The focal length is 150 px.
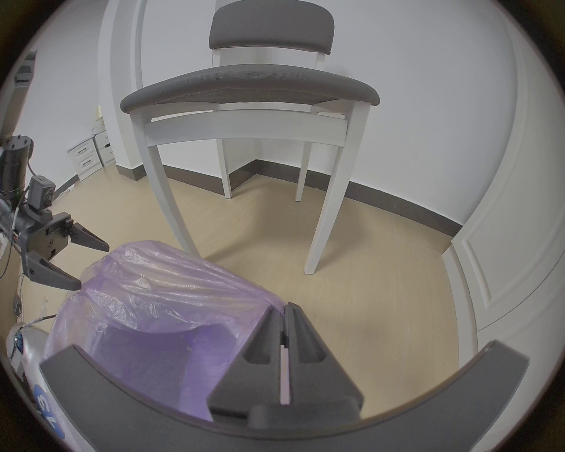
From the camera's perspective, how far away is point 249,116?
6.71 inches

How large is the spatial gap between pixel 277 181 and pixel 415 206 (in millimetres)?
750

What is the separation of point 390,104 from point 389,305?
734mm

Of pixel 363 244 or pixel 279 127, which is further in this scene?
pixel 363 244

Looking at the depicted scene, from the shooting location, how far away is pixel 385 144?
53.4cm

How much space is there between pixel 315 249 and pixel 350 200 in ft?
1.692

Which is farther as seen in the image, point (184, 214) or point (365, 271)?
point (184, 214)

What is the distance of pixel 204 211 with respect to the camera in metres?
0.611

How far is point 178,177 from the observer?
77.9 centimetres

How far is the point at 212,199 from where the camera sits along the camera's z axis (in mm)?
676

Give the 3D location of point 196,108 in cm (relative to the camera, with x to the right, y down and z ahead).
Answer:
(-22.4, -30.7, 30.1)

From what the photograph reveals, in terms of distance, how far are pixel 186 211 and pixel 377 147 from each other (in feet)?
2.926

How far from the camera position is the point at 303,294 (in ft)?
1.267

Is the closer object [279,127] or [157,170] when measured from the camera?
[279,127]

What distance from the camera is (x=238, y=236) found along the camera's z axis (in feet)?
1.714

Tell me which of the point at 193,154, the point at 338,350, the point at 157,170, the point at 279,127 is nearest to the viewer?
the point at 279,127

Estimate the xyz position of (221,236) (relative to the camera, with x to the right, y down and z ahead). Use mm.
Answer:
(-220, 35, 519)

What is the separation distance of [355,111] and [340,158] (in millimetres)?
72

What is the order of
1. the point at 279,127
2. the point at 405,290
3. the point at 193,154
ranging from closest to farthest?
the point at 279,127 < the point at 405,290 < the point at 193,154

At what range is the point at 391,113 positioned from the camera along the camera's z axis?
0.443m

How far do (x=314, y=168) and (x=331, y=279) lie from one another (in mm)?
557

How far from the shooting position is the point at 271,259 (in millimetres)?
464

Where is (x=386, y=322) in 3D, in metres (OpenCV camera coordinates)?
(0.284, 0.263, 0.321)
